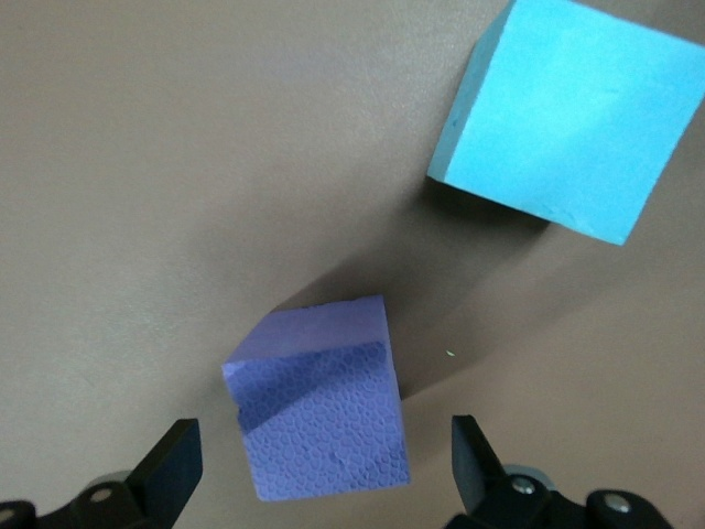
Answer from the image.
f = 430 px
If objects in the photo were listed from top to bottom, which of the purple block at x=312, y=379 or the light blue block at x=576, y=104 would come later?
the purple block
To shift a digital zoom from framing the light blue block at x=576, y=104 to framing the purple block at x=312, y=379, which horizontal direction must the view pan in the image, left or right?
left
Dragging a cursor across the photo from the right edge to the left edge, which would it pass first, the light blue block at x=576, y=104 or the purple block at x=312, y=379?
the light blue block
